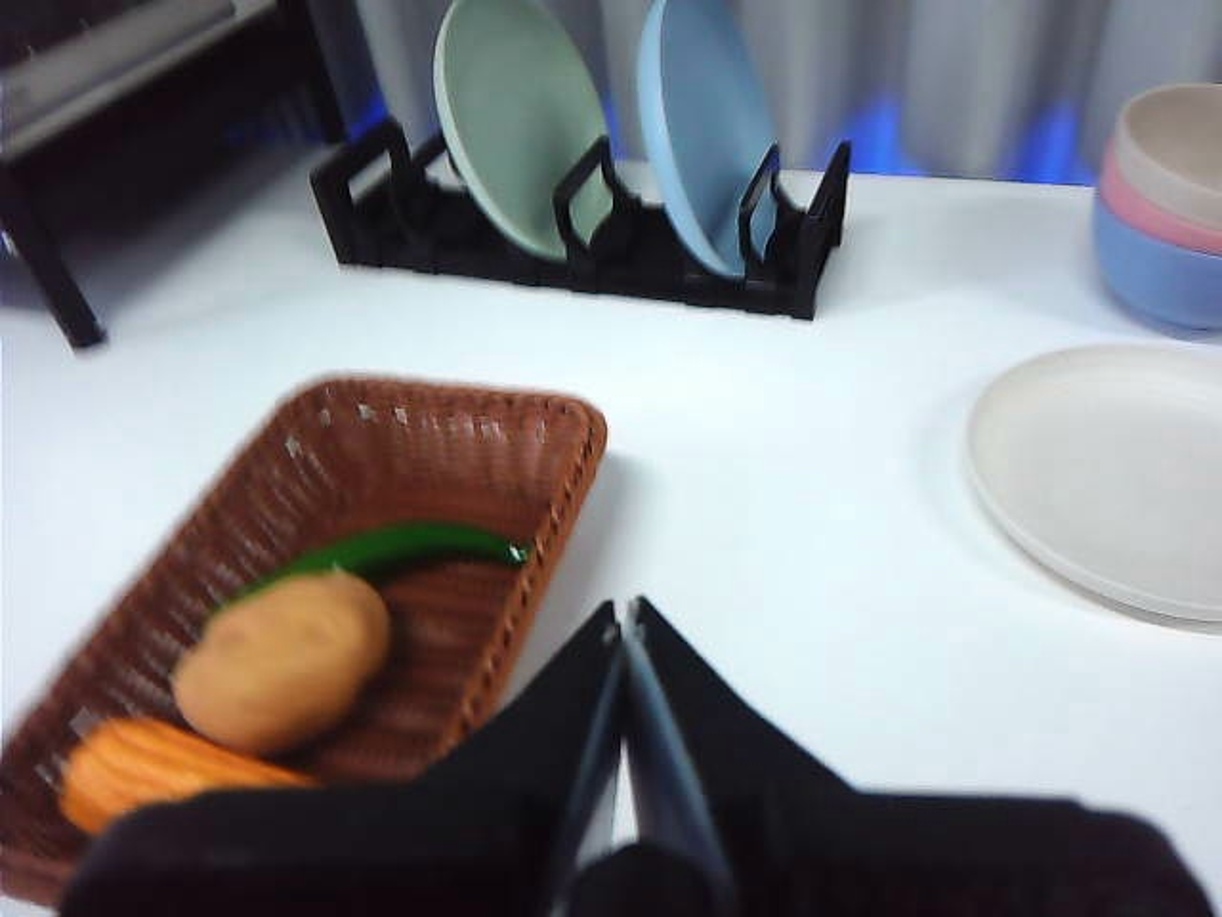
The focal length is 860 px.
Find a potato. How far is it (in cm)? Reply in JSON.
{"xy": [281, 663], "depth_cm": 34.6}
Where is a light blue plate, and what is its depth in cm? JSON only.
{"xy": [707, 123], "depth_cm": 61.3}
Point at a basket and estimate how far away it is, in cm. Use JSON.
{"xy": [358, 453], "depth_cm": 49.6}
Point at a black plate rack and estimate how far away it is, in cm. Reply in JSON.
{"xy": [413, 224], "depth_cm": 68.7}
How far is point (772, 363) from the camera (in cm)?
57.7
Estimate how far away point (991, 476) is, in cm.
46.3
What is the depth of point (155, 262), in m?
0.74
